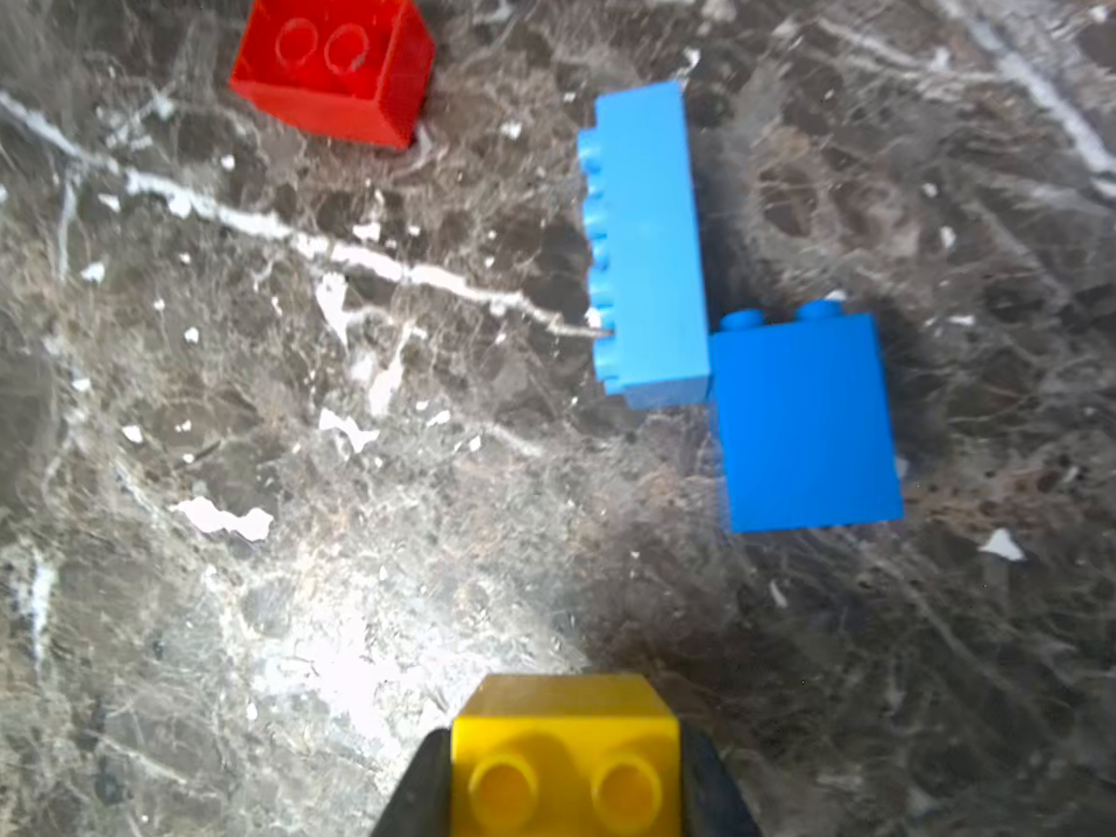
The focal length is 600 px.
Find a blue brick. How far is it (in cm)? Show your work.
Position in the image: (797, 375)
Opposite edges: (717, 429), (887, 406)
Size in the image = √((887 − 717)² + (429 − 406)²) = 172 px
True size ≈ 3.3 cm
Depth = focal length × true size ÷ size in the image = 600 × 3.3 ÷ 172 = 11.5 cm
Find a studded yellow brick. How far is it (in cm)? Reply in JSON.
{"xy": [567, 751], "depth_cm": 8.1}
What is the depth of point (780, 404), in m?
0.121
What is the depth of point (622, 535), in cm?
15.3
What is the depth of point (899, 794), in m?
0.134
